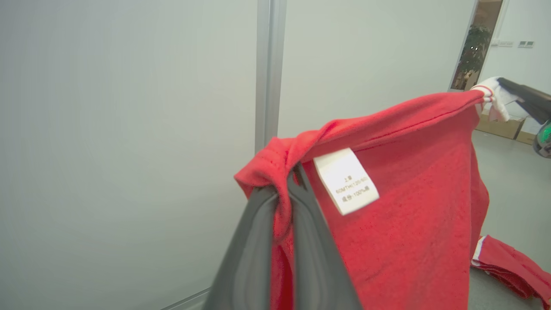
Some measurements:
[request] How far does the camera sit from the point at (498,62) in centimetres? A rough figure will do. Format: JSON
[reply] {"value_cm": 274}
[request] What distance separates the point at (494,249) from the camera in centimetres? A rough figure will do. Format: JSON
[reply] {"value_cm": 43}
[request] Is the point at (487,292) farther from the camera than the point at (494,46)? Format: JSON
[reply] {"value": false}
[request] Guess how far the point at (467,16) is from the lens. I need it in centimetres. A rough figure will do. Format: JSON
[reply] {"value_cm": 66}
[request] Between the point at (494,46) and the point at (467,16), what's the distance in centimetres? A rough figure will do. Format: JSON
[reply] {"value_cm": 339}
